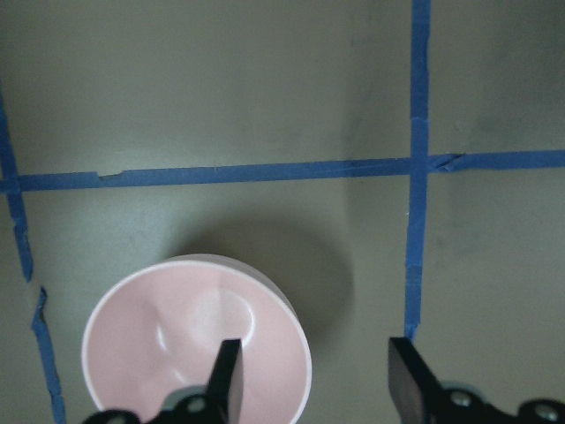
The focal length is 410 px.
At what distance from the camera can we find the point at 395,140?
0.762 feet

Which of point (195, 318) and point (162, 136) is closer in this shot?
point (162, 136)

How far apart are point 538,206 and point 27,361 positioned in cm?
34.2

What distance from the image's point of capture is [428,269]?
0.250 meters

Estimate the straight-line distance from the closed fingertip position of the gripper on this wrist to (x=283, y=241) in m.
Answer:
0.099

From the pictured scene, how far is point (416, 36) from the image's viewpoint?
21.8 cm

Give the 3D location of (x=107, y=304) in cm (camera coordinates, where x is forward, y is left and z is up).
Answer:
(20.9, 9.0, -4.6)

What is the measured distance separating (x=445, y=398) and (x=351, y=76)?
170 mm

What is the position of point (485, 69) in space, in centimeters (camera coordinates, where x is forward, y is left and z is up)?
(22.1, -10.9, 7.8)

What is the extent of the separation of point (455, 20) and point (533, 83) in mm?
55

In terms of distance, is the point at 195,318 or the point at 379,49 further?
the point at 195,318

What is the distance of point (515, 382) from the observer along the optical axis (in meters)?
0.266

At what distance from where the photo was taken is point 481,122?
0.748 feet

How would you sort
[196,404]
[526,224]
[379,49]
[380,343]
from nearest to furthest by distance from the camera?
[196,404] → [379,49] → [526,224] → [380,343]

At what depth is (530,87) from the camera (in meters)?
0.222

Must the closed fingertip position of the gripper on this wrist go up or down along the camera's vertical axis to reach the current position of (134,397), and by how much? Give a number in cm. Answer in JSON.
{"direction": "down", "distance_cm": 4.8}

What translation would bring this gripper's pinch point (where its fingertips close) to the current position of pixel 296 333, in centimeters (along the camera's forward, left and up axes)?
(6.1, 0.5, -0.7)

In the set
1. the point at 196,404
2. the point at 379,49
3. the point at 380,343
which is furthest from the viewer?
the point at 380,343

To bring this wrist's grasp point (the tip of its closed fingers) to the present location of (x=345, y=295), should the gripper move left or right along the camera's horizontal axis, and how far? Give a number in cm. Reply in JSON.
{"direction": "right", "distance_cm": 2.7}

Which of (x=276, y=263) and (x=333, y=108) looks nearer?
(x=333, y=108)

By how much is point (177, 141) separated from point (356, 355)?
0.573 ft

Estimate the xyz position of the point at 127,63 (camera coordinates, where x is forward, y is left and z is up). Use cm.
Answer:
(22.8, 8.7, 8.4)

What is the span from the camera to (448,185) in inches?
9.34

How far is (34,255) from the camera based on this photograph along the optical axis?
0.259 meters

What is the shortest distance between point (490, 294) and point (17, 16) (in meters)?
0.318

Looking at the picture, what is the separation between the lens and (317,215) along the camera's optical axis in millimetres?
245

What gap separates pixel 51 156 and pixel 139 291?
0.097 meters
